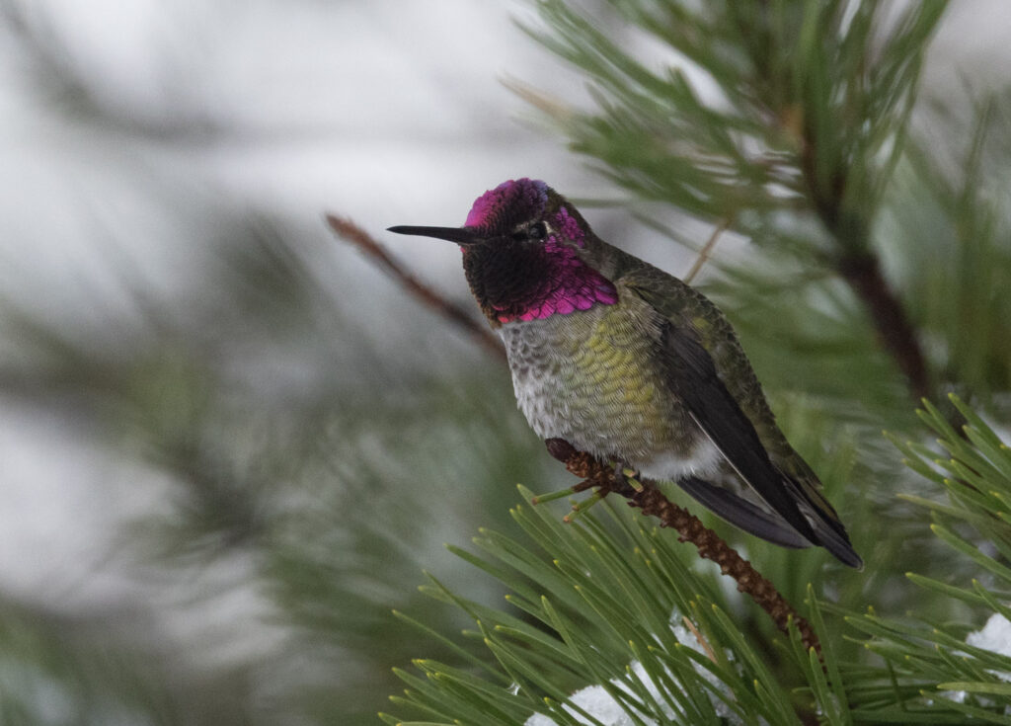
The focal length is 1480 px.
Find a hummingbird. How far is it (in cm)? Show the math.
Pixel: (632, 364)
Opposite edges: (470, 214), (858, 566)
Size in pixels = sqrt((858 - 470)^2 + (566 - 214)^2) = 524 px
Actual size ≈ 8.0 cm
Distance from the camera = focal length * actual size / size in pixels = 1480 * 8.0 / 524 = 22.6 cm
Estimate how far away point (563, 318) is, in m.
0.230
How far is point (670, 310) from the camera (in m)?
0.226
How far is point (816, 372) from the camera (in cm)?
25.8
